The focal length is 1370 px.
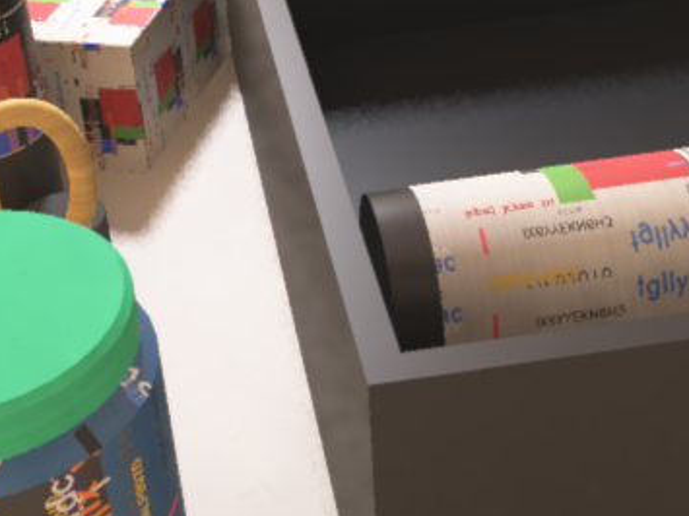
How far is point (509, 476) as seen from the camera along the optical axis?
1.067 ft

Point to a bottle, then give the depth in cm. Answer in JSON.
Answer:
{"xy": [651, 237], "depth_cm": 44.1}

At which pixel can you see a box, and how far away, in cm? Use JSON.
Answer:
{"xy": [131, 37], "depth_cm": 57.1}

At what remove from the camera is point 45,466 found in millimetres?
289

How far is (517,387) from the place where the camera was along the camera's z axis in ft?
1.015

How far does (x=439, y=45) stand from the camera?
26.80 inches

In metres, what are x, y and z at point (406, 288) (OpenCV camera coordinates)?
(0.019, 0.009, 0.432)

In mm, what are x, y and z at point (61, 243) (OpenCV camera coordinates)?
(-68, -3, 324)

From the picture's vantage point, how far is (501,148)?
0.600m

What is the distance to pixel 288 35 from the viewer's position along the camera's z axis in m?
0.441

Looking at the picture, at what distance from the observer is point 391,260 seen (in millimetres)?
433

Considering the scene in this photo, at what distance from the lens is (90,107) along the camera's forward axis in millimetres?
589
